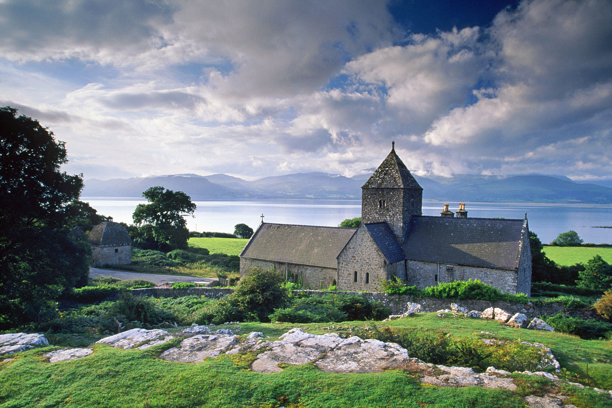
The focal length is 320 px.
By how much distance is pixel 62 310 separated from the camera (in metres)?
19.0

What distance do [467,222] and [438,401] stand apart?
22.1m

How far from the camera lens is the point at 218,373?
719cm

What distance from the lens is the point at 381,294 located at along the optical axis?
18.8m

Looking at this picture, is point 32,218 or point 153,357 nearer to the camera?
point 153,357

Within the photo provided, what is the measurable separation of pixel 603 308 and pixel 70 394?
18814 millimetres

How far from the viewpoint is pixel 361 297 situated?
1645cm

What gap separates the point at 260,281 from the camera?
15055mm

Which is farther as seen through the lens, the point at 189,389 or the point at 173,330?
the point at 173,330

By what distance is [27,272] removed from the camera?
47.8 feet

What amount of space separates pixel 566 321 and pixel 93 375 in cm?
1513

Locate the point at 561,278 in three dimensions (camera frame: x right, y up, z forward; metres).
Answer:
(27.59, -8.02, 34.81)

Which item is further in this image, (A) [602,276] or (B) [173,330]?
(A) [602,276]

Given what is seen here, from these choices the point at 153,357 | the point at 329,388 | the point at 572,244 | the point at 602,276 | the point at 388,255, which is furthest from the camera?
the point at 572,244

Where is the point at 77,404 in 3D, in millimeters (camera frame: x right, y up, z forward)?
(-4447, -3892, 6262)

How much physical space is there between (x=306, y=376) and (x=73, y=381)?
5.04 metres

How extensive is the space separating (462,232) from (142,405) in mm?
24355

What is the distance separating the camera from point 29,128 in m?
15.4

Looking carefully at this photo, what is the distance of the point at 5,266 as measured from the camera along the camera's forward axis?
14352mm

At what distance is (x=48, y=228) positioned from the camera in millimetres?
15180

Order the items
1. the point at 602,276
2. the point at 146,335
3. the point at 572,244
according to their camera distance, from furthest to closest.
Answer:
the point at 572,244, the point at 602,276, the point at 146,335

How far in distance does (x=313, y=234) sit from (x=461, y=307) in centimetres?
1621

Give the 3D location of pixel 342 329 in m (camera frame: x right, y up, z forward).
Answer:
(1.25, -4.25, 10.93)
